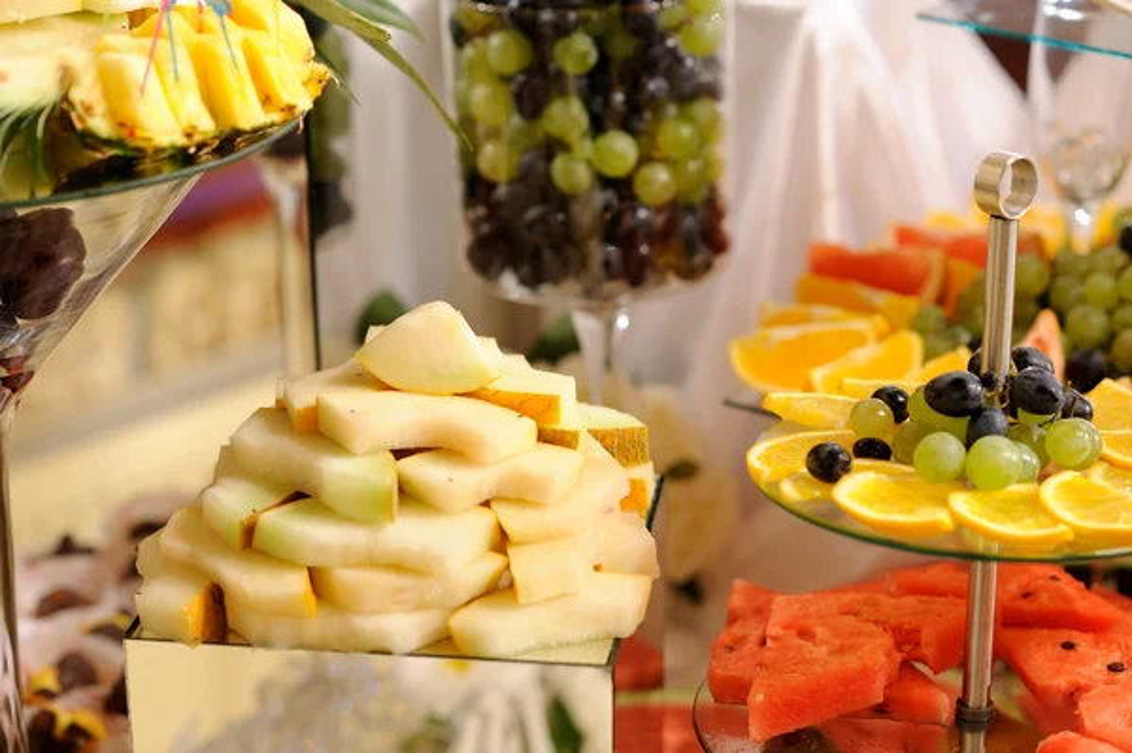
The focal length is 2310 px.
which is bigger between the sliced melon at pixel [378, 542] and the fruit platter at pixel [410, 518]
a: the fruit platter b: the sliced melon
a
which is bigger between the grape cluster at pixel [972, 427] and the orange slice at pixel [795, 351]
a: the grape cluster b: the orange slice
a
Quick one: is the sliced melon at pixel [378, 542] under 2 inches wide?
a: No b: Yes
b
Of the red watermelon wedge at pixel [889, 614] and the sliced melon at pixel [378, 542], which sits deeper in the scene?
a: the sliced melon b: the red watermelon wedge
b
I'm curious how long the red watermelon wedge at pixel [889, 614] is.
a: 26.3 inches b: 13.4 inches c: 6.9 inches d: 3.5 inches
d
To pick up the orange slice at pixel [795, 351], how wide is it across?
a: 2.7 inches b: 1.5 inches c: 0.8 inches d: 0.5 inches
b
Who's closer to the camera, the grape cluster at pixel [972, 427] or the orange slice at pixel [795, 351]?
a: the orange slice b: the grape cluster
b
